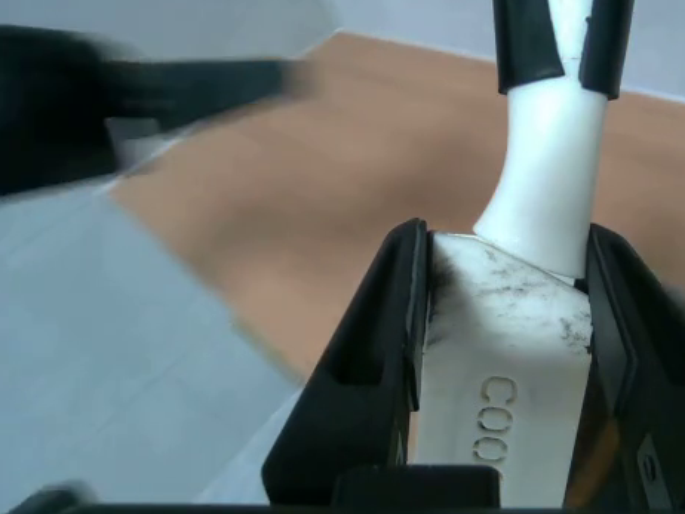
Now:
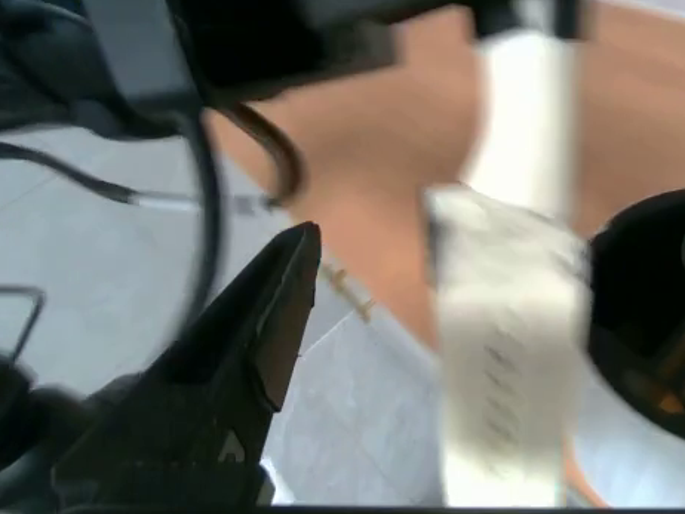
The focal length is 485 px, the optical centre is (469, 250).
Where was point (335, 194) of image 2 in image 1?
[275, 270]
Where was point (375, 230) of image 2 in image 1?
[314, 304]
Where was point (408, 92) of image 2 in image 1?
[345, 163]
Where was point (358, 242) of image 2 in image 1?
[297, 317]
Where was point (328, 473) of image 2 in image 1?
out of view
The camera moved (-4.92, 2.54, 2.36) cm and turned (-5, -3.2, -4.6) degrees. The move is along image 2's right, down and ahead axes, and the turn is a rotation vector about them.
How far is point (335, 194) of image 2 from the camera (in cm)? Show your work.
Match in image 1: (275, 270)
Lens distortion: small
Without the rotation = (275, 270) rotated by (5, 3.2, 4.6) degrees = (306, 213)
Parallax in x = 306 - 335 = -29 px
Pixels from centre = 306 - 469 = -163 px
Depth = (focal length · move right - pixels from centre · move ahead) / parallax = (485 · (-4.92) - (-163) · 2.36) / (-29) = (-2386.2 - (-384.68)) / (-29) = -2001.52 / (-29) = 69.0 cm
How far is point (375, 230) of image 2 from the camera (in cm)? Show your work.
Match in image 1: (314, 304)
Lens distortion: small
Without the rotation = (314, 304) rotated by (5, 3.2, 4.6) degrees = (342, 250)
Parallax in x = 342 - 375 = -33 px
Pixels from centre = 342 - 469 = -127 px
Depth = (focal length · move right - pixels from centre · move ahead) / parallax = (485 · (-4.92) - (-127) · 2.36) / (-33) = (-2386.2 - (-299.72)) / (-33) = -2086.48 / (-33) = 63.2 cm
